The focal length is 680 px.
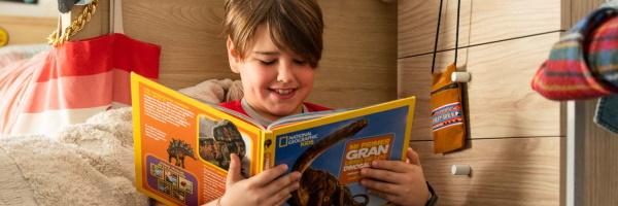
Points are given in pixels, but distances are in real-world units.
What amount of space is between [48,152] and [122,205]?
135 millimetres

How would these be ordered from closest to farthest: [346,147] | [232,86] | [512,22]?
[346,147] → [512,22] → [232,86]

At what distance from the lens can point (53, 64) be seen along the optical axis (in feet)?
4.16

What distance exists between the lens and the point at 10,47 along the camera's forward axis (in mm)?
1570

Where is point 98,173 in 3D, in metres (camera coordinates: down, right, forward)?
(0.11, -0.33, 1.05)

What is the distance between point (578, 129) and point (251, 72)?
0.52 m

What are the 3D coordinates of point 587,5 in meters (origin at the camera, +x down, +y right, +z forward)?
(-0.16, 0.45, 1.10)

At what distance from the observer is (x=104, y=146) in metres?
1.11

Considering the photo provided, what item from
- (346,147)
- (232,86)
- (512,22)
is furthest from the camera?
(232,86)

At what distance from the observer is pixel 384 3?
5.41 ft

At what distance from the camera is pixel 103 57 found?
1.28 meters

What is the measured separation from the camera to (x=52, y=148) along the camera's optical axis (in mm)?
1024

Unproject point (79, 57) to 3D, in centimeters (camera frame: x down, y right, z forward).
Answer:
(-9, -43, 125)

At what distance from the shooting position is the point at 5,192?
0.91 metres

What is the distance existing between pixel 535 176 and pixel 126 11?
0.82m

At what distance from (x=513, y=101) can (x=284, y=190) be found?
1.55ft

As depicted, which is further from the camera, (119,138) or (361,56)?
(361,56)

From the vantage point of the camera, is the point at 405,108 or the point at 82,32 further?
the point at 82,32

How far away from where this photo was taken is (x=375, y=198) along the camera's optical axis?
1.07 m

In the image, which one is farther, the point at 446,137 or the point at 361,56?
the point at 361,56

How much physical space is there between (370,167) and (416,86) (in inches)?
18.9

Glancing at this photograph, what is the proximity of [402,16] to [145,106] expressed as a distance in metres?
0.74

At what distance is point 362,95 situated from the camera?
1619mm
